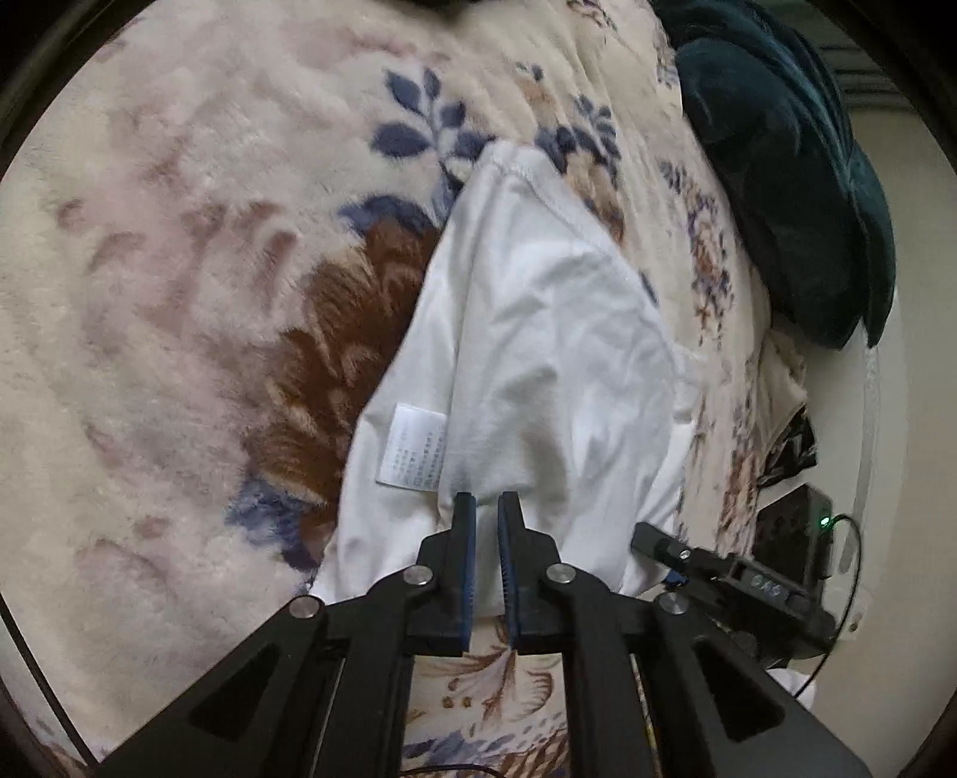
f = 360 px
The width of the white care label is 0.020 meters.
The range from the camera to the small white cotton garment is 0.126 meters.
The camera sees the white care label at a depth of 0.118 meters.
